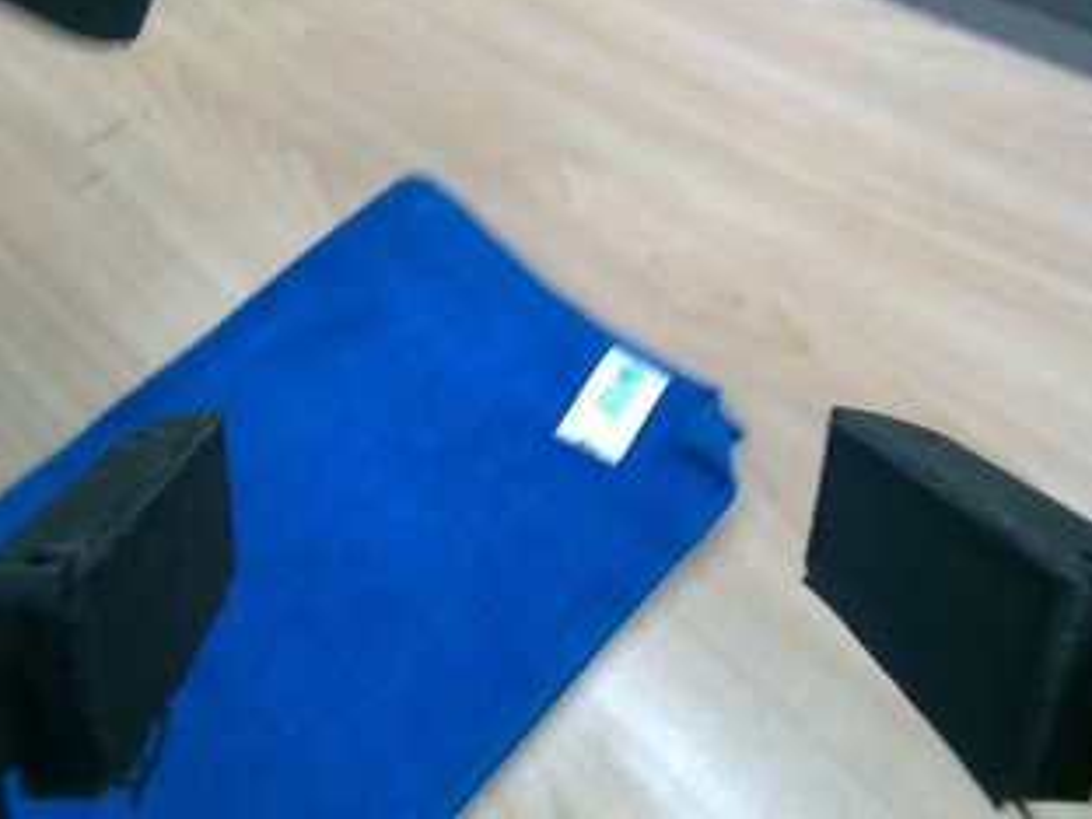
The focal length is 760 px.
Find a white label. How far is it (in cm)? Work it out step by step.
Position in the image: (600, 425)
Edges: (585, 389), (642, 423)
Span in the image = √((642 − 585)² + (423 − 389)²) = 66 px
Physical span ≈ 2.0 cm
Distance from the camera = focal length × physical span ÷ span in the image = 760 × 2.0 ÷ 66 = 23.0 cm
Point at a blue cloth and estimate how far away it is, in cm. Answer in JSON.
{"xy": [456, 551], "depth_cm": 20.8}
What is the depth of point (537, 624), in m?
0.196
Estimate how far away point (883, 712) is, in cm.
18.7
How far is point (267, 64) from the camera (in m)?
0.332
